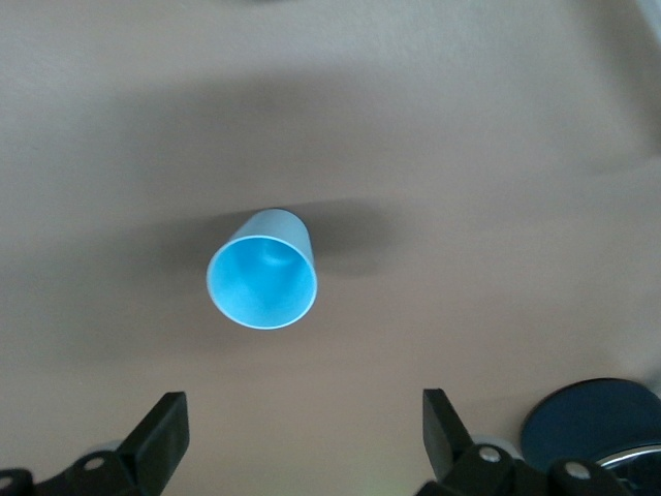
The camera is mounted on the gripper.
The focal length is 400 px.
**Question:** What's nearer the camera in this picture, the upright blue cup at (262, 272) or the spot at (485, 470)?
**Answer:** the spot at (485, 470)

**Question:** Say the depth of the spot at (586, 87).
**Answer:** approximately 298 mm

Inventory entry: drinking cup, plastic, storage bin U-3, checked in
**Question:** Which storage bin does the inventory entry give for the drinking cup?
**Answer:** The entry gives storage bin U-3.

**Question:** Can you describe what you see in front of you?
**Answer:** A light blue cup stands on a plain, pale surface, with soft shadows around it. Two black gripper fingers reach in from the bottom edge, and a dark, rounded object sits in the lower right corner.

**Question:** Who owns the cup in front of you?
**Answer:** I can't tell from the photo.

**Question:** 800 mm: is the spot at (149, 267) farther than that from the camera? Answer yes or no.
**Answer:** no

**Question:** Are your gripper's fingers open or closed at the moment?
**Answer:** They are open, with a wide gap between them.

